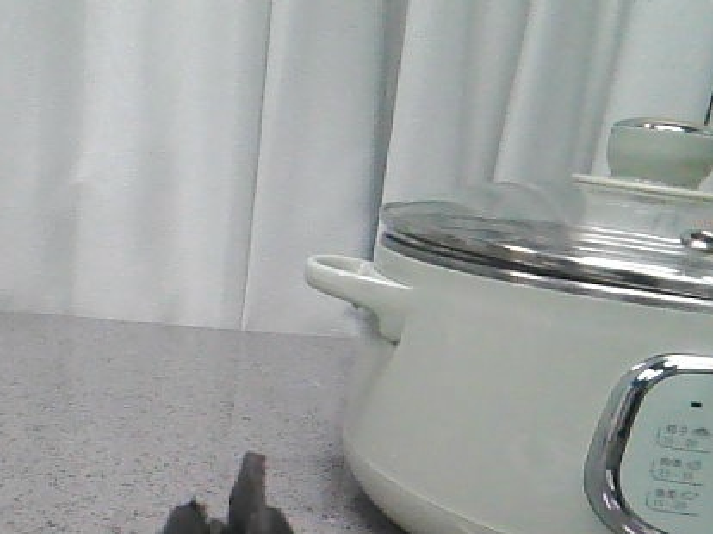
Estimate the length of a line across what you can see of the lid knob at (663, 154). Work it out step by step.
True size ≈ 2.6 cm
Edges: (659, 182), (668, 121)
Apparent size = √((668 - 659)² + (182 - 121)²) = 62 px
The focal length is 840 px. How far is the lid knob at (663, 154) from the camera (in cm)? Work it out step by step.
Distance from the camera = focal length · true size / apparent size = 840 · 2.6 / 62 = 35.2 cm
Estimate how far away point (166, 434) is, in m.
0.502
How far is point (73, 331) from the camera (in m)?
0.728
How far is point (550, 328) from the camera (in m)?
0.306
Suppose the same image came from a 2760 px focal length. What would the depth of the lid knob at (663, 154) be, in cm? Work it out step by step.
Distance from the camera = focal length · true size / apparent size = 2760 · 2.6 / 62 = 115.7 cm
